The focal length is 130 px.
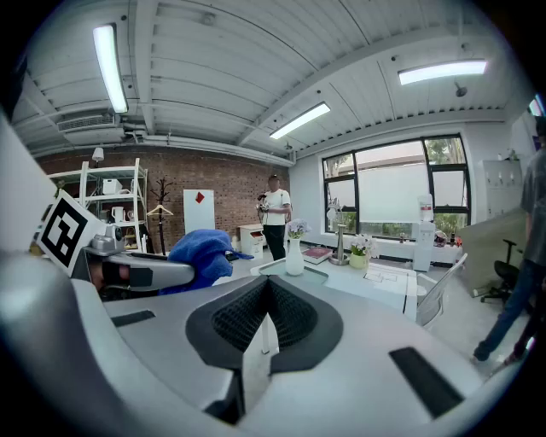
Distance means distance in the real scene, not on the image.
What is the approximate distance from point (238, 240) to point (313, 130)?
10.491 ft

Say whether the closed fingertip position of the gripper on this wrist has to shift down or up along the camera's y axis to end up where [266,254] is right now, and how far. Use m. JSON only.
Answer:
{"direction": "down", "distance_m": 0.906}

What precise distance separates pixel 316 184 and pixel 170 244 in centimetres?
385.9

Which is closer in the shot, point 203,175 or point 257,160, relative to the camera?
point 203,175

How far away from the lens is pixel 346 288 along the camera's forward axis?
49.9 centimetres

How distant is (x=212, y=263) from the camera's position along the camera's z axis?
5.48 inches

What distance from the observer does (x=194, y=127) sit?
7.121 ft

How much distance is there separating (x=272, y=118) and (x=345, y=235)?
3021 mm

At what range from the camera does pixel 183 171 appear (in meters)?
2.368

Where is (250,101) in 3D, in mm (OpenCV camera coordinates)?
(-357, -1851, 1684)

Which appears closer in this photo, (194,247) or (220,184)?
(194,247)

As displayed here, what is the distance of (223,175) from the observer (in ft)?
9.554

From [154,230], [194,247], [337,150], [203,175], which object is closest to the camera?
[194,247]

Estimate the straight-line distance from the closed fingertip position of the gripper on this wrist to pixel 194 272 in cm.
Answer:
9.5

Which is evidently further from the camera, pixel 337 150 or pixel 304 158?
pixel 304 158

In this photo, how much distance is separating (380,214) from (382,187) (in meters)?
0.622

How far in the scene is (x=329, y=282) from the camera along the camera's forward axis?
0.565m

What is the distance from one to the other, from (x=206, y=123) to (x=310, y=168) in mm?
2895

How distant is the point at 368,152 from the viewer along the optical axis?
252.5cm

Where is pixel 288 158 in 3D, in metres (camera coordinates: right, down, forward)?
(0.531, -1.829, 3.957)

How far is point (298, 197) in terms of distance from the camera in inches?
157.97

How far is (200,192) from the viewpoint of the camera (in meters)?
2.064

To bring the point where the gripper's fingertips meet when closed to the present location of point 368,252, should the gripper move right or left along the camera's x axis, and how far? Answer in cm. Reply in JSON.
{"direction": "right", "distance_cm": 54.0}

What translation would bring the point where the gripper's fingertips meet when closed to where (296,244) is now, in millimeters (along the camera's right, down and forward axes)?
(133, 103, 554)

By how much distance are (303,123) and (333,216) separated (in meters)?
1.906

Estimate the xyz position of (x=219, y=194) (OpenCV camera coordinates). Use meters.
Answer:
(-1.234, -0.486, 2.882)

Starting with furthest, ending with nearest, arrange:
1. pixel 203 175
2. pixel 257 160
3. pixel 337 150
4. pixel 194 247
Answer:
pixel 257 160 → pixel 337 150 → pixel 203 175 → pixel 194 247
